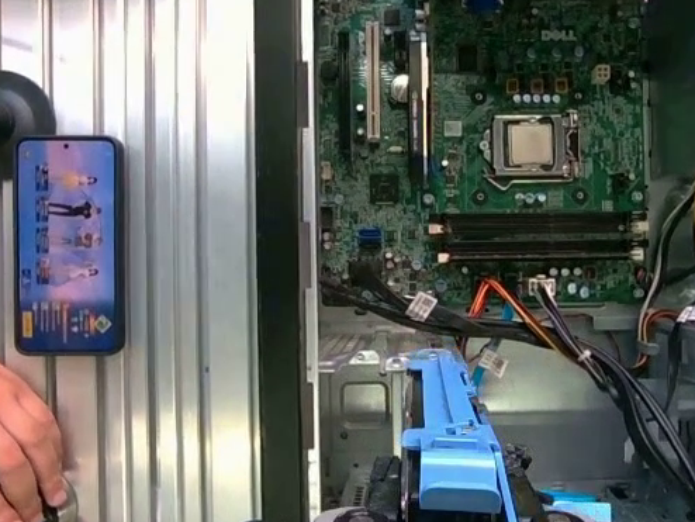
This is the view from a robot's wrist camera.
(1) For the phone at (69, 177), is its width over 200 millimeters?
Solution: no
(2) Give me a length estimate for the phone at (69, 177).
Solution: Somewhere around 164 millimeters.
